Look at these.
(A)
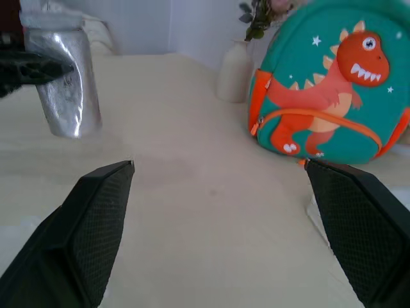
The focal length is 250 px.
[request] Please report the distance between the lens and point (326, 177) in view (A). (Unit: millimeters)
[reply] About 87 millimetres.
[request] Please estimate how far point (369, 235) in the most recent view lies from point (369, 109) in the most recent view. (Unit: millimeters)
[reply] About 382 millimetres.
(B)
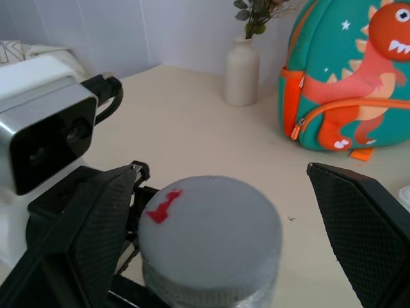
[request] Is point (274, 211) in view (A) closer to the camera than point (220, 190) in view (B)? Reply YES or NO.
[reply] NO.
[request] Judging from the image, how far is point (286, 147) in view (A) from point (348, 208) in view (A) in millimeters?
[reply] About 341 millimetres.
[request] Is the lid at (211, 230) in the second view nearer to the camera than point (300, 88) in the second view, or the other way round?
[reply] The lid at (211, 230) in the second view.
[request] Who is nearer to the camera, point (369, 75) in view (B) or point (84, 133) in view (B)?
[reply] Point (84, 133) in view (B).
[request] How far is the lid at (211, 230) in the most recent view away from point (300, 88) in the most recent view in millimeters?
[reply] About 345 millimetres.
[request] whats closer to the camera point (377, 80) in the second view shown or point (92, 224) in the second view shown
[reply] Point (92, 224) in the second view shown.
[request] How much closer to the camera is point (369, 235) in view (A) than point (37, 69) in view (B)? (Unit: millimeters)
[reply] 36 millimetres.
